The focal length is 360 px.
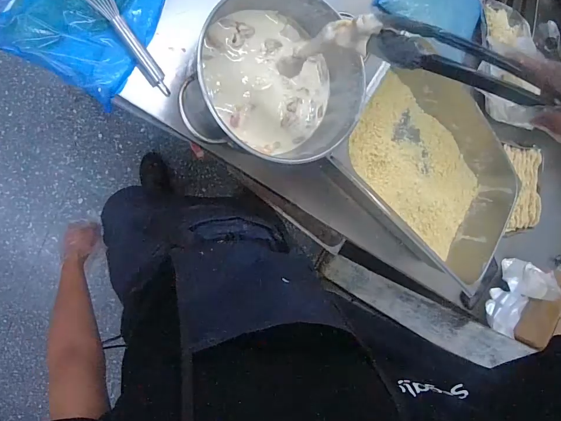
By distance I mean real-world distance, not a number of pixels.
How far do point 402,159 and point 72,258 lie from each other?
26.41 inches

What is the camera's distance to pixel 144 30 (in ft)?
1.601

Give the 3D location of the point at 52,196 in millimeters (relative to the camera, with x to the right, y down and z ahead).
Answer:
(-818, -36, 1109)

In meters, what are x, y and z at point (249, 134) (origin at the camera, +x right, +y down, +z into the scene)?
(-0.047, -0.117, 0.544)

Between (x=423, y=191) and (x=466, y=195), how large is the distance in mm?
155

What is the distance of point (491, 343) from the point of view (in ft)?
2.602

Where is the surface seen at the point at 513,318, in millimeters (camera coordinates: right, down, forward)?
(729, 351, 916)

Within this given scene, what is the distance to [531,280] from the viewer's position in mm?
859

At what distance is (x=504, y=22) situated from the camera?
0.762m

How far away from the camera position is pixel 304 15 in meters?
0.503

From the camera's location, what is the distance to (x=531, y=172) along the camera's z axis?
2.953 feet

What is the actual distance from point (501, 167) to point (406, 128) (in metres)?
0.261

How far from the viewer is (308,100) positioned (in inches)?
22.34

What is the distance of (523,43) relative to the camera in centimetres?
77.3

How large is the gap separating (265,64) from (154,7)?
208 millimetres

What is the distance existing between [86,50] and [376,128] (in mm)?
556

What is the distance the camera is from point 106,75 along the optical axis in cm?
46.9
